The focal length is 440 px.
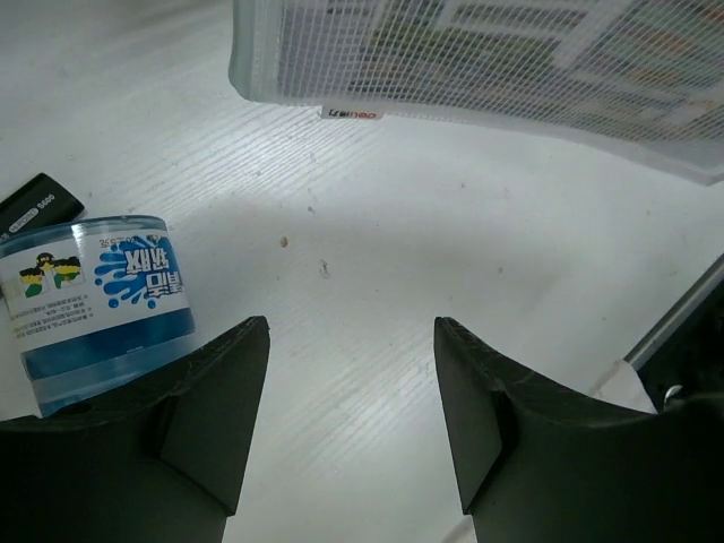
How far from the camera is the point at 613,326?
1.060 ft

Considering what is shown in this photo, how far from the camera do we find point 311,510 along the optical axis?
24.1cm

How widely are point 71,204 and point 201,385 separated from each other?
0.537 ft

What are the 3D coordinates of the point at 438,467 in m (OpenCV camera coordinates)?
(0.044, 0.115, 0.268)

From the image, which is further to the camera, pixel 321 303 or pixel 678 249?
pixel 678 249

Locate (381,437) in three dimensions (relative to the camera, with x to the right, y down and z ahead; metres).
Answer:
(0.010, 0.093, 0.257)

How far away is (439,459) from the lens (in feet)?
0.881

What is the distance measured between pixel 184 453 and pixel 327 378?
168 mm

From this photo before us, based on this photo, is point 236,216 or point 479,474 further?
point 236,216

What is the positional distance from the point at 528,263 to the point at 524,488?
0.835ft

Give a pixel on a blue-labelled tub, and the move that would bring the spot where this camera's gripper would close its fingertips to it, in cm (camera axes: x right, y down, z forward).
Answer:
[95,307], offset (-9.1, -0.6, 0.8)

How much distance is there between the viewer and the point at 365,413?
0.255 meters

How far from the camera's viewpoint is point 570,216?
31.6 centimetres

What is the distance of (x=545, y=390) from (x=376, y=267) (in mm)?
184

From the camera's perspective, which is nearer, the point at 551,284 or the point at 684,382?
the point at 551,284

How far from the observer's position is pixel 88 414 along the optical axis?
7.1 centimetres

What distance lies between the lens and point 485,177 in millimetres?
294

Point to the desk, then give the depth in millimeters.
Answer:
[373, 260], 262 millimeters

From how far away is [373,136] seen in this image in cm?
26.8
